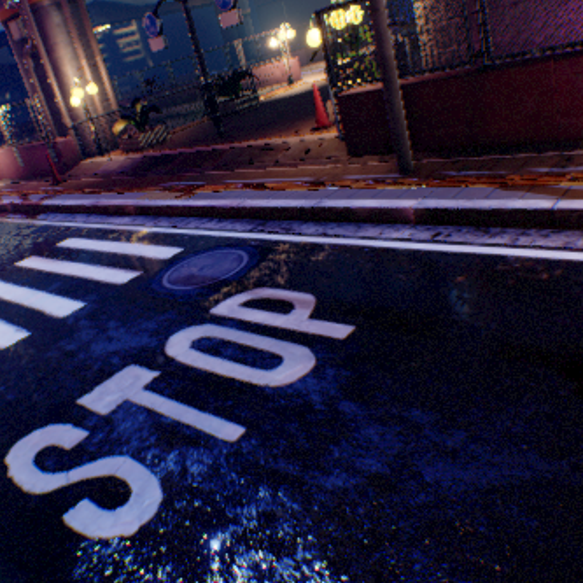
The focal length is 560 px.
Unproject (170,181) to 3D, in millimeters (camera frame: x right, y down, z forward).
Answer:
(-2425, -2225, 10756)

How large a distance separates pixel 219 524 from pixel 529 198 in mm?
4237

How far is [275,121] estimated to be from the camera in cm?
1345

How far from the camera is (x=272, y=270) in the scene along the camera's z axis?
6.00 m

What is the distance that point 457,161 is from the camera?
7268mm

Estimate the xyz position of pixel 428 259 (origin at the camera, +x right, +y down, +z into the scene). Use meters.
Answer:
(1.25, -0.33, 5.37)

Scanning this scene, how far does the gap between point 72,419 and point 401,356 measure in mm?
2497

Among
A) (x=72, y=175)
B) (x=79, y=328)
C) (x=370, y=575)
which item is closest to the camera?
(x=370, y=575)

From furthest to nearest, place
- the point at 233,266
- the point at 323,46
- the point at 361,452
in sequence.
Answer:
the point at 323,46
the point at 233,266
the point at 361,452

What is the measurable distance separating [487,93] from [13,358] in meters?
6.28

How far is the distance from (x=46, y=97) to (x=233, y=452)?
16783mm

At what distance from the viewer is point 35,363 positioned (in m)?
5.27

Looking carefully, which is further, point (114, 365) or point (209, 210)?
point (209, 210)

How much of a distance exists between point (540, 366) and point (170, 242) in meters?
5.37

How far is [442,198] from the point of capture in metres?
6.16

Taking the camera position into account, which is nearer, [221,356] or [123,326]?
[221,356]

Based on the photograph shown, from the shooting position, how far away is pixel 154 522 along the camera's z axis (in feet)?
10.4

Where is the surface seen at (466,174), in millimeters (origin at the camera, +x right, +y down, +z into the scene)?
(2036, -1425, 6728)

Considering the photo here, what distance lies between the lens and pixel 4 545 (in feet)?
10.6

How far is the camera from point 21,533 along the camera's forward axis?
10.8 ft

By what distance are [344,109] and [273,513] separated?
6.65m

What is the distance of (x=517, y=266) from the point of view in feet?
16.0

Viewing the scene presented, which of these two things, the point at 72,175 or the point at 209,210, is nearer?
the point at 209,210
